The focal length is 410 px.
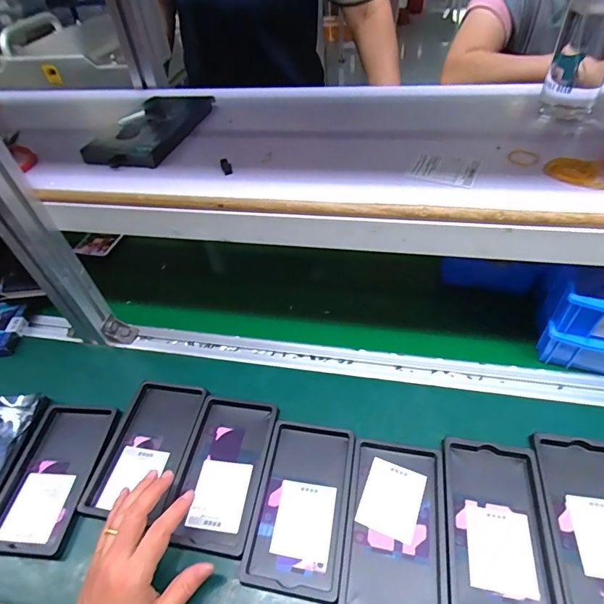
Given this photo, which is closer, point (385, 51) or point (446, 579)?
point (446, 579)

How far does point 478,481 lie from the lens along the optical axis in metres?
0.419

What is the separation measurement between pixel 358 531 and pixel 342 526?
0.017 meters

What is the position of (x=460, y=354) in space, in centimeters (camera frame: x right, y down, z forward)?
(24.6, 8.1, 62.8)

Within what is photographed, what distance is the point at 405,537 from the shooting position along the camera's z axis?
393 mm

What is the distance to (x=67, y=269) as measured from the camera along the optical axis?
50.4 centimetres

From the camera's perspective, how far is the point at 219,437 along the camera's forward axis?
18.90 inches

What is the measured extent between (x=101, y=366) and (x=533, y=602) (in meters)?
0.565

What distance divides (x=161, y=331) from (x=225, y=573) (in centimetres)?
34.3

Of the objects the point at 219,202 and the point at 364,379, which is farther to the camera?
the point at 364,379

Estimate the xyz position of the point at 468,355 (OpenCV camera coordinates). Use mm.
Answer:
(256, 82, 623)

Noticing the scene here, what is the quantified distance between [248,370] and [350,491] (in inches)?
8.00

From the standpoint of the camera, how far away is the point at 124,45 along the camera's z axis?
611mm

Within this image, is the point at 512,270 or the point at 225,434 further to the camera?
the point at 512,270

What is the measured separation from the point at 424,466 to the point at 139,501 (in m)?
0.286

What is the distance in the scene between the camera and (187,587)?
355 mm

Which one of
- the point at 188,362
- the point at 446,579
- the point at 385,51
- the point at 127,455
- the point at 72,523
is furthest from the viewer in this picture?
the point at 385,51

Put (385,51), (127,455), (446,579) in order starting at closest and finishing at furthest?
(446,579) → (127,455) → (385,51)

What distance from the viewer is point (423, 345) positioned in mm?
637

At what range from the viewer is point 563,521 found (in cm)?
39.2

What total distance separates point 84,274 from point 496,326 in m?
0.586

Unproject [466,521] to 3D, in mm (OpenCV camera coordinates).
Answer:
(160, 215, 396)

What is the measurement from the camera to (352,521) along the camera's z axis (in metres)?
0.404
